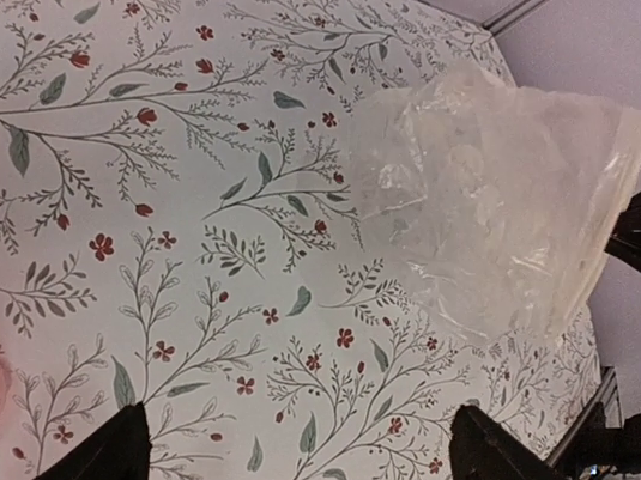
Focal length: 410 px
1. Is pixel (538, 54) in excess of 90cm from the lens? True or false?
False.
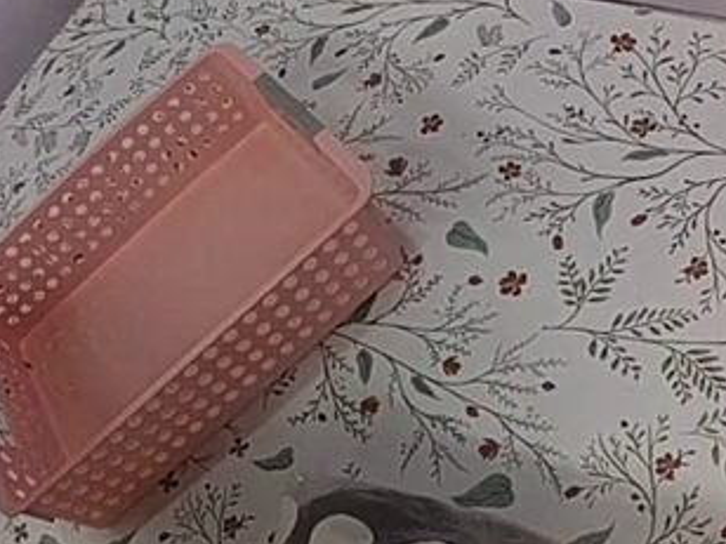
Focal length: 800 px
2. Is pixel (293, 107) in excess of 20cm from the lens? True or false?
True.
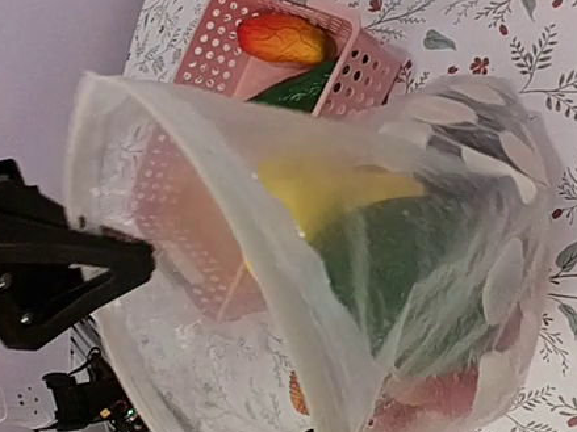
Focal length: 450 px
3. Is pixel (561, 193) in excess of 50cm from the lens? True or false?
False.
